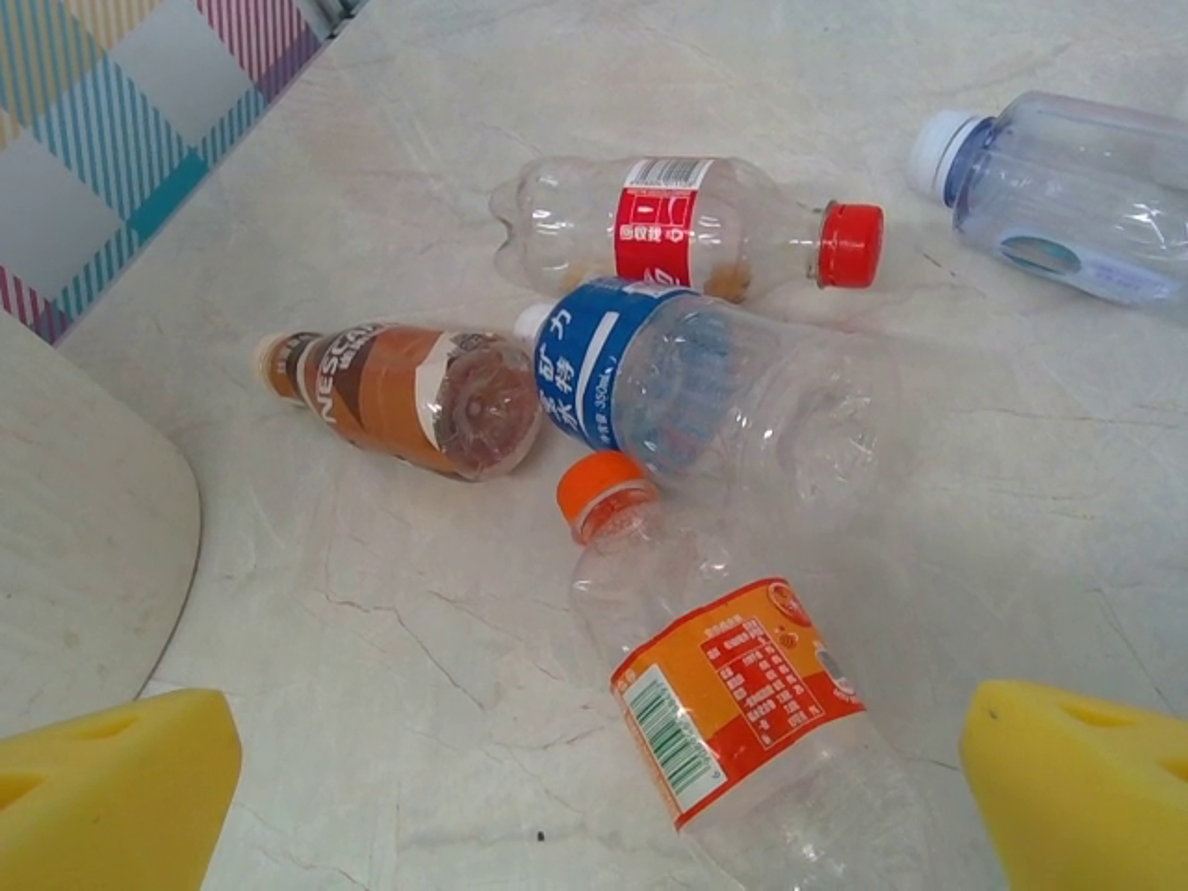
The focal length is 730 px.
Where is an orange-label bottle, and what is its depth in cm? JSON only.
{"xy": [728, 687], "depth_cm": 17.8}
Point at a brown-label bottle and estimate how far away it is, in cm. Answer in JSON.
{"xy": [442, 400], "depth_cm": 25.4}
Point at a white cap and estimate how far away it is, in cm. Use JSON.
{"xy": [942, 138], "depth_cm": 26.8}
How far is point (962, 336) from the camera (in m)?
0.270
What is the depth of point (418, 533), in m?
0.306
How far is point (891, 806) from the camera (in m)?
0.201
